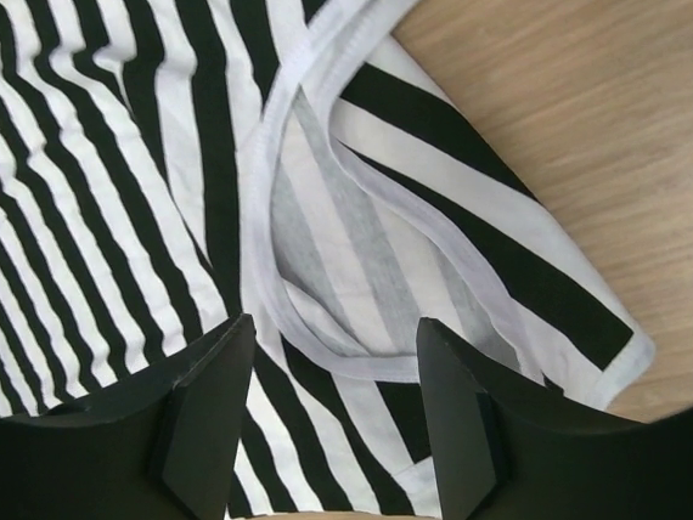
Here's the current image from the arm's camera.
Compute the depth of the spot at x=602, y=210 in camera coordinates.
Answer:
Roughly 193 mm.
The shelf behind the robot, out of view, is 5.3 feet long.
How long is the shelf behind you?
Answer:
5.3 feet
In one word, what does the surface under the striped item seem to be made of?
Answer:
Wood
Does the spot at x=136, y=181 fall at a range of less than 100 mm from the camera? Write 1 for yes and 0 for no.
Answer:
0
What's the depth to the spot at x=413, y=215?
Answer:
Roughly 222 mm.
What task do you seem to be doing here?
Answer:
Handling a garment, perhaps folding it
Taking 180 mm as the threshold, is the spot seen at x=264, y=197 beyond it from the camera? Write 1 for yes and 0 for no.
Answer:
1
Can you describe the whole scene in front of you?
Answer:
A black and white striped garment lies rumpled on a light brown surface with a visible grain. A pale band edges an opening in it, showing the greyer inside of the fabric. My two dark gripper fingers reach in from the bottom of the view.
